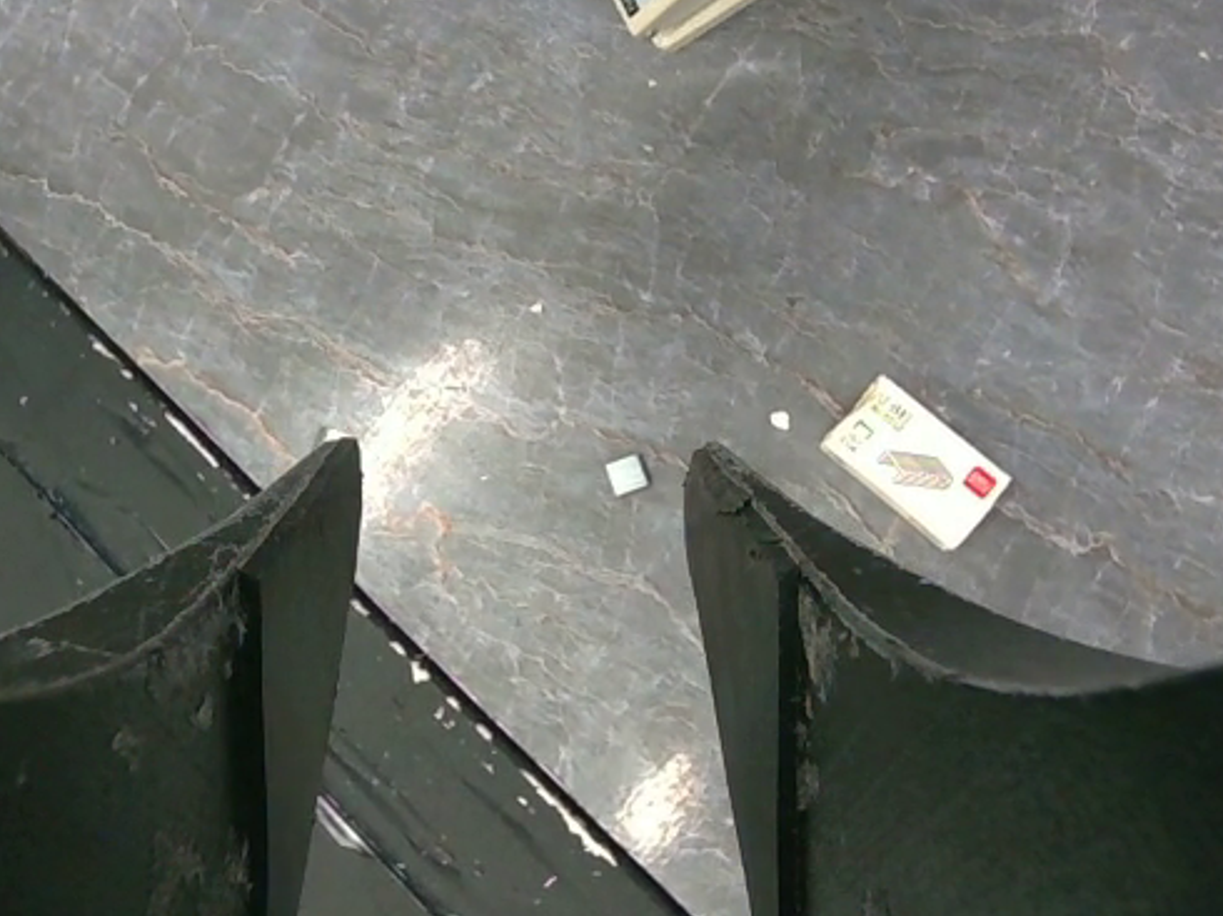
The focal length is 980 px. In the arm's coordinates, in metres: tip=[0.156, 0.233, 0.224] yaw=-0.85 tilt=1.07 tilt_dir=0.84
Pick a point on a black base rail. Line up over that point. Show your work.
Black base rail: pixel (41, 472)
Spot straight below the gripper: (643, 497)
Offset right in the picture ≈ -0.246 m
Offset up in the picture ≈ 0.012 m
Picture right, in the arm's axes = (cos(yaw), sin(yaw)) = (cos(-0.85), sin(-0.85)) = (0.660, -0.751)
Picture up, in the arm's axes = (-sin(yaw), cos(yaw)) = (0.751, 0.660)
Move = offset right · picture right + offset up · picture up = -0.246 · (0.660, -0.751) + 0.012 · (0.751, 0.660) = (-0.153, 0.193) m
Goal = tip + move = (0.156, 0.233) + (-0.153, 0.193) = (0.003, 0.426) m
Length of the move = √((-0.153)² + 0.193²) = 0.246 m
Already lined up (within 0.02 m)? 0.246 ≥ 0.02, so no
